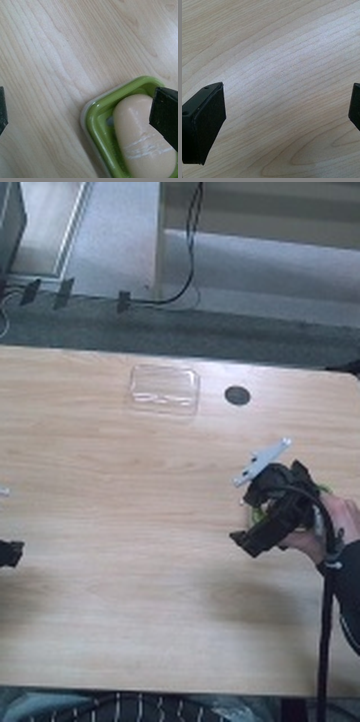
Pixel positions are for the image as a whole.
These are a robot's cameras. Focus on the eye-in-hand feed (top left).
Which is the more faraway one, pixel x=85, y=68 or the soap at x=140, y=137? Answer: pixel x=85, y=68
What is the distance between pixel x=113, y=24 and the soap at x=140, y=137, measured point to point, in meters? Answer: 0.138 meters
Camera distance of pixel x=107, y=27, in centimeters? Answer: 20.7 centimeters
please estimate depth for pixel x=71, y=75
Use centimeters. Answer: 18.7 centimeters
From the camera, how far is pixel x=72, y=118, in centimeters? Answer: 18.3 centimeters
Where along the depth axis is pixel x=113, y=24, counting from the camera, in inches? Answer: 8.3 inches
